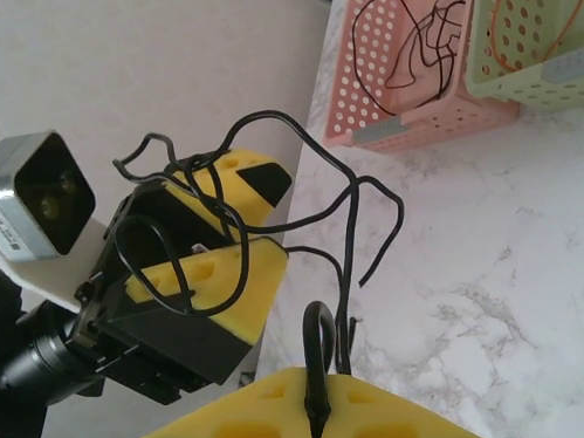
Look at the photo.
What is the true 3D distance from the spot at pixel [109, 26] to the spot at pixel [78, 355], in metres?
They're about 0.636 metres apart.

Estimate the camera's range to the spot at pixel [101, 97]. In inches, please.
It's roughly 28.5 inches from the lens.

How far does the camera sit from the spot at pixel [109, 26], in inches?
Estimated at 28.6 inches.

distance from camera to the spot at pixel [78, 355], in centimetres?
That's 23.8 centimetres.

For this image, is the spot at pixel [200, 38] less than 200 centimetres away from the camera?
yes

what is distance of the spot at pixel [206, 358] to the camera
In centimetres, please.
That's 18.7 centimetres.

